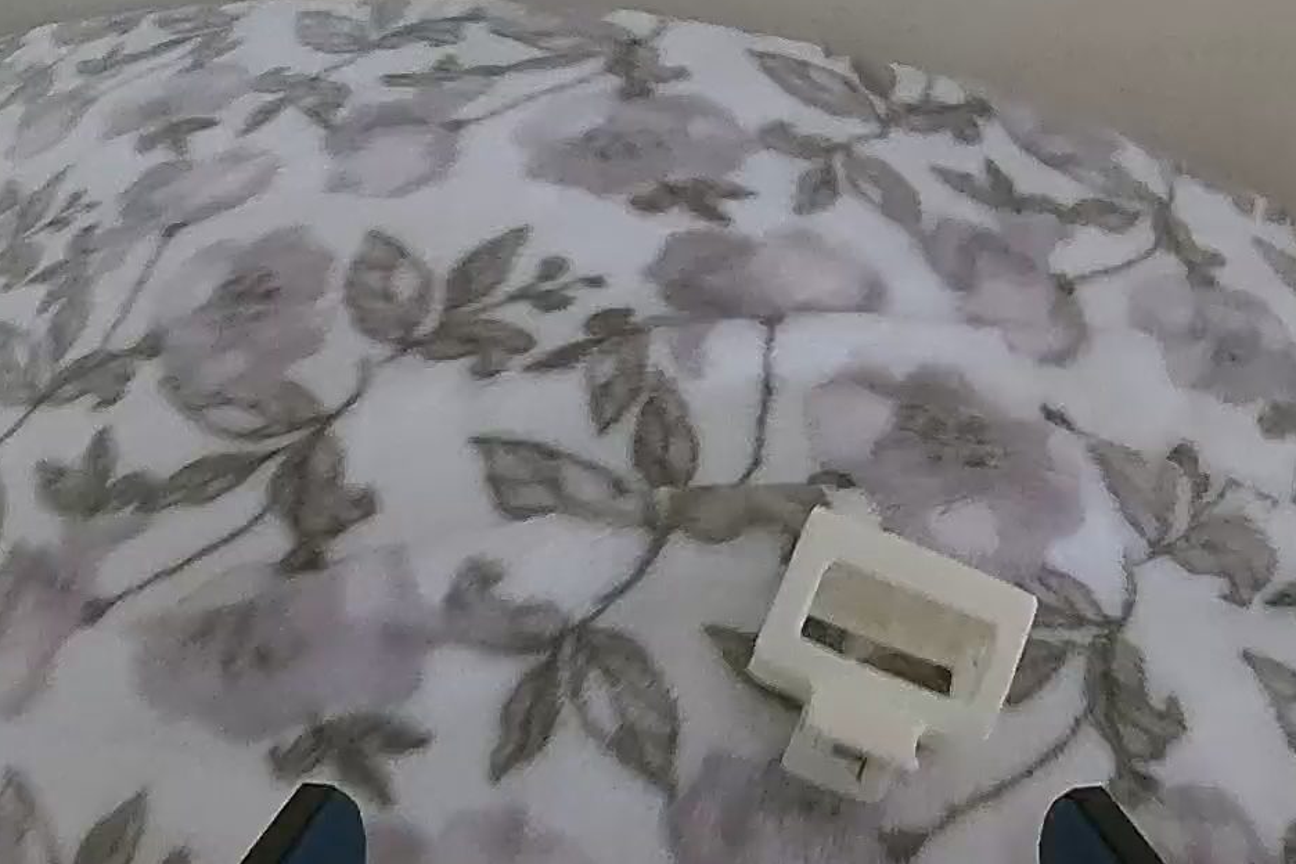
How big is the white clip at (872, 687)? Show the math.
Actual span: about 5.4 cm
Opposite edges: (830, 789), (930, 550)
Apparent span = sqrt((930 - 830)^2 + (789 - 550)^2) = 259 px
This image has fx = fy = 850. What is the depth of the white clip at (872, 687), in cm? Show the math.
Distance = focal length * actual span / apparent span = 850 * 5.4 / 259 = 17.7 cm
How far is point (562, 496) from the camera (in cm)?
20.1
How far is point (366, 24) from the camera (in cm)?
29.9
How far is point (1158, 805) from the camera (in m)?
0.174
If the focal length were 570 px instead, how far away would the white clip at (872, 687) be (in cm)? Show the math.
Distance = focal length * actual span / apparent span = 570 * 5.4 / 259 = 11.9 cm
